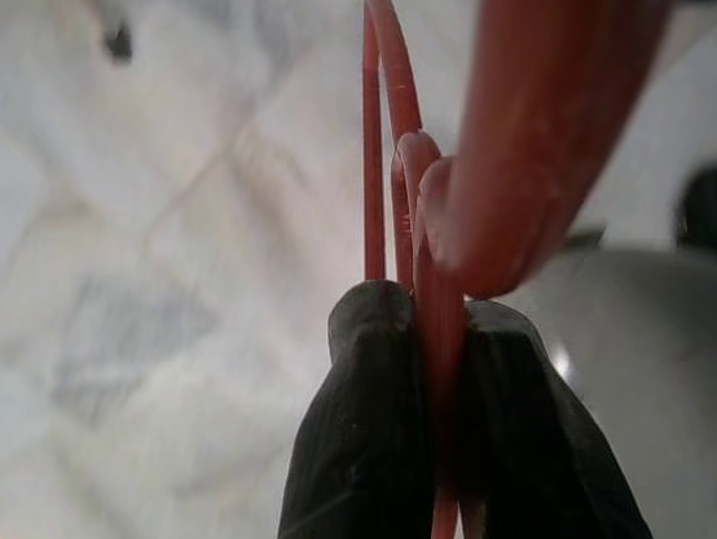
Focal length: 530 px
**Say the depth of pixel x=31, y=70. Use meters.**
0.617 m

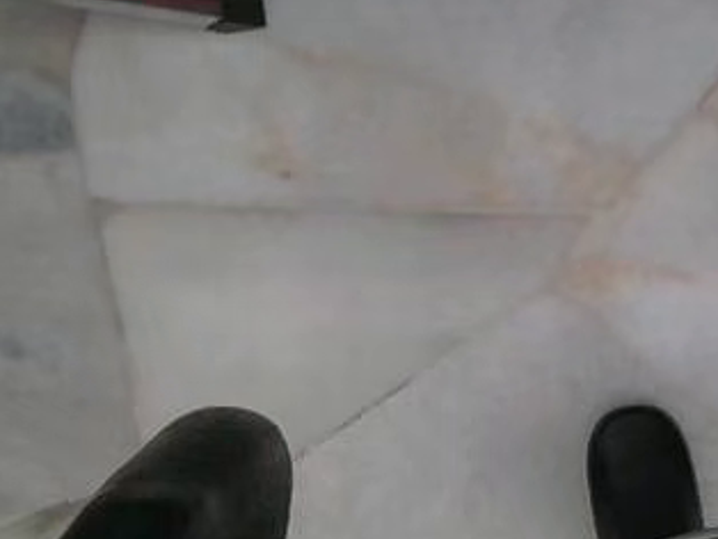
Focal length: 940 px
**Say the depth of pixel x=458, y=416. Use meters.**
0.623 m

